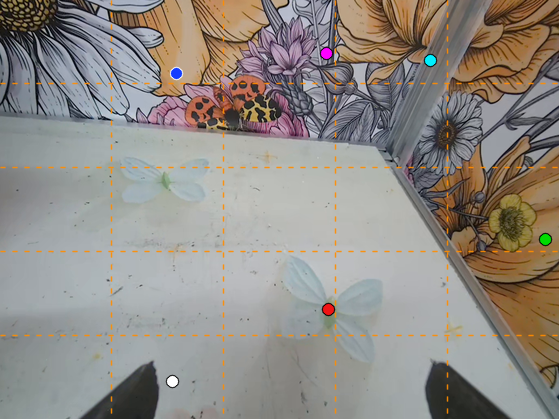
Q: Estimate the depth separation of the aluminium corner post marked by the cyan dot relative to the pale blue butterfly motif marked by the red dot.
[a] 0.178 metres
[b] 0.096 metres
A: [a] 0.178 metres
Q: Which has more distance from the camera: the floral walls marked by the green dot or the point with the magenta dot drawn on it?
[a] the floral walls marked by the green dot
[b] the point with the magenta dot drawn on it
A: [b] the point with the magenta dot drawn on it
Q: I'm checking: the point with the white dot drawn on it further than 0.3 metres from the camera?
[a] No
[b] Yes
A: [a] No
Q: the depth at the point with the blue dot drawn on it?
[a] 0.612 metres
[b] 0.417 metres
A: [b] 0.417 metres
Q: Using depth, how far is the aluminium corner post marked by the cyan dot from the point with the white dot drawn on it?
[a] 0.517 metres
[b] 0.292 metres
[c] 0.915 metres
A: [a] 0.517 metres
